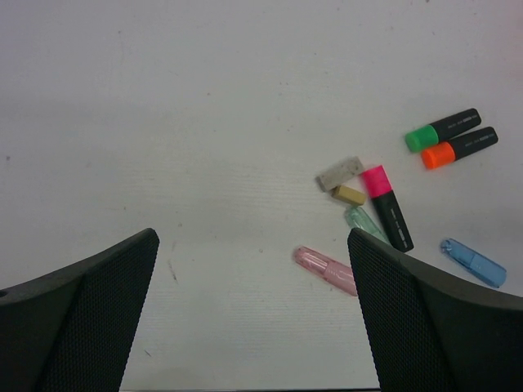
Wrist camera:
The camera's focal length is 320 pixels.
Tell me the gap between the fingertips and the pink eraser at (327,268).
(A) 0.221 m (B) 0.418 m
Answer: A
